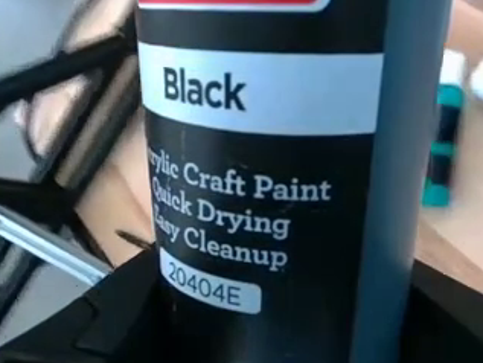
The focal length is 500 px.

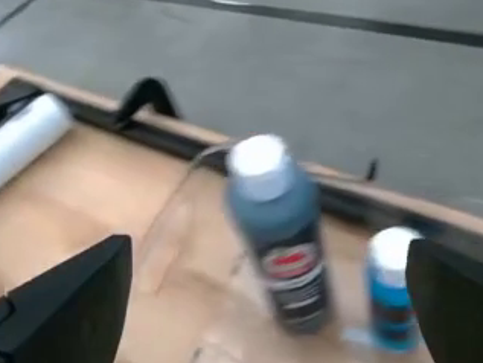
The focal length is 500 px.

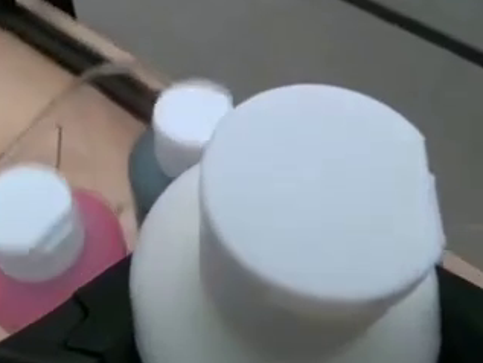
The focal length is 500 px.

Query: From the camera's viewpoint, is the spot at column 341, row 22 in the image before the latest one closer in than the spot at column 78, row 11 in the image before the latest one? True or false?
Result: true
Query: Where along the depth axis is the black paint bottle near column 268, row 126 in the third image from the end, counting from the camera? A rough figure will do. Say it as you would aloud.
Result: sixty millimetres
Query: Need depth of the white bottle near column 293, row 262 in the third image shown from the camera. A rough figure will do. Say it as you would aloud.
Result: fifty millimetres
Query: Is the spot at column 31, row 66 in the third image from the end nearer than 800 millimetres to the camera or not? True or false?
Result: true
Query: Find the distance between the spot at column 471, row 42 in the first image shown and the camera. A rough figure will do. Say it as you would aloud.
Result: three hundred thirty-five millimetres
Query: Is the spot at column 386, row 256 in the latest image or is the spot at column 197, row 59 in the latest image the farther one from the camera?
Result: the spot at column 197, row 59 in the latest image
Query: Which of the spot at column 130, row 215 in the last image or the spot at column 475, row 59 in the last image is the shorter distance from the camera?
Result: the spot at column 130, row 215 in the last image
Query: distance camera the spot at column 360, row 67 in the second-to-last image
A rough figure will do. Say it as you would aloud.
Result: one thousand eight hundred forty-seven millimetres
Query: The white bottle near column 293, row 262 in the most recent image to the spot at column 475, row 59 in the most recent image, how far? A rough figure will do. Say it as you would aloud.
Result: one thousand eight hundred eighty-nine millimetres
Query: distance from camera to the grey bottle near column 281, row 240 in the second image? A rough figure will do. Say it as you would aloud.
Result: two hundred seventy millimetres
